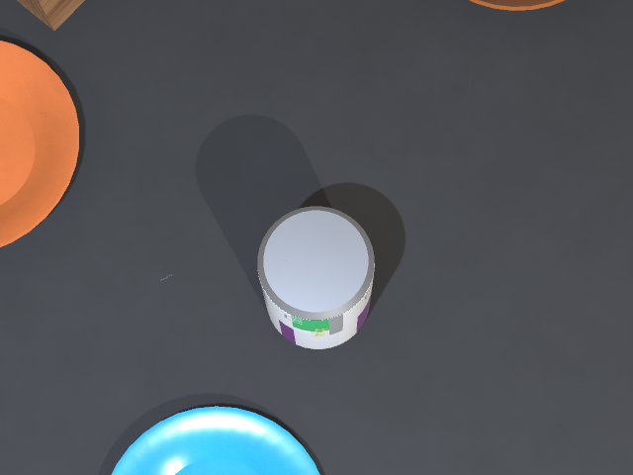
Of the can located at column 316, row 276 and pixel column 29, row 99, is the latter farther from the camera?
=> Yes
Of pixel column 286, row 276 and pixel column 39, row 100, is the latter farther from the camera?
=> Yes
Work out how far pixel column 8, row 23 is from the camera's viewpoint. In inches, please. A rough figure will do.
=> 36 inches
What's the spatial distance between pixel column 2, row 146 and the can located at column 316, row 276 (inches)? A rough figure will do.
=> 11 inches
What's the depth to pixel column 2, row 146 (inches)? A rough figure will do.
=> 35 inches
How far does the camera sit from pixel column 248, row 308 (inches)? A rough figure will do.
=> 34 inches
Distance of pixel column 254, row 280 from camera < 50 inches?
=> Yes
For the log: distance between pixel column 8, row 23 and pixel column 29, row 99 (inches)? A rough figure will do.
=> 3 inches
